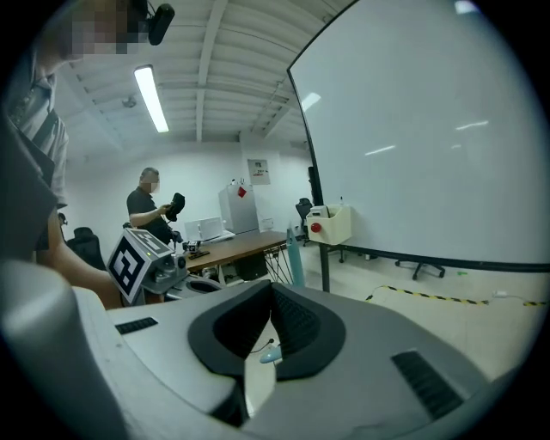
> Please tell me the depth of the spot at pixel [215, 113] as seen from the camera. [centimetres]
Looks like 178.2 cm.
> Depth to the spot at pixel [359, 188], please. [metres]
Looks like 0.334 m.
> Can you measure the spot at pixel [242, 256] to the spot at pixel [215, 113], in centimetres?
My estimate is 239.7 cm.
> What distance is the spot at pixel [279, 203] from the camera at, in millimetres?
Its depth is about 2910 mm.
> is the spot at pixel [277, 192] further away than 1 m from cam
Yes
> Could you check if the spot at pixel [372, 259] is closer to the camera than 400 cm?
Yes
